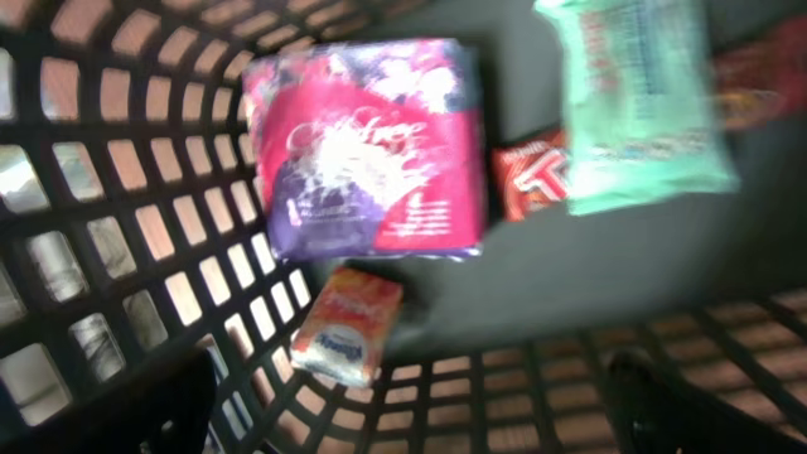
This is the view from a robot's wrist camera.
Q: Should the gripper head right in the camera's view if it wants to get sideways closer to the pale green packet located at x=646, y=140?
A: Yes
Q: Sorting the image centre and the pale green packet located at x=646, y=140 by x ascending, which comes first, the object or the centre?
A: The centre
Q: If this photo were mirrored left to right, would the part of the basket located at x=144, y=276 end up on the left half?
A: No
Q: Which side should I shove the basket located at x=144, y=276 from, left or right, so it slides out of the frame across the closer side edge?
A: Right
